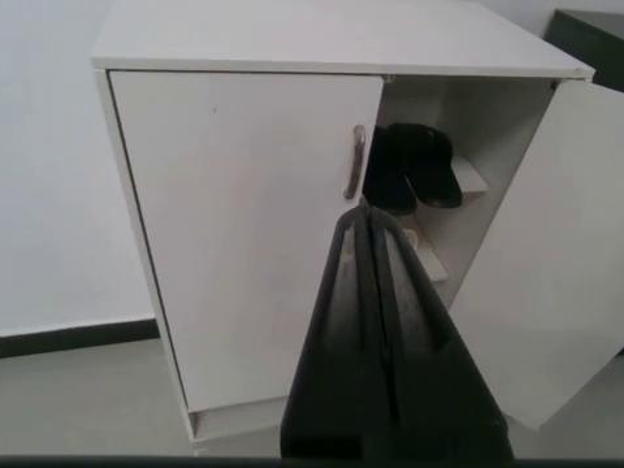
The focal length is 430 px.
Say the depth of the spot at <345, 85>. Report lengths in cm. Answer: 38.5
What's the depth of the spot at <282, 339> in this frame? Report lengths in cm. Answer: 63.5
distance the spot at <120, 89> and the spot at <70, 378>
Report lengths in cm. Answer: 76.8
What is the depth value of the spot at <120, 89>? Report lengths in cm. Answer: 34.3
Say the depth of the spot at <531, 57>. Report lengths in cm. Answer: 44.0
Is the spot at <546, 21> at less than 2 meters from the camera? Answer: yes
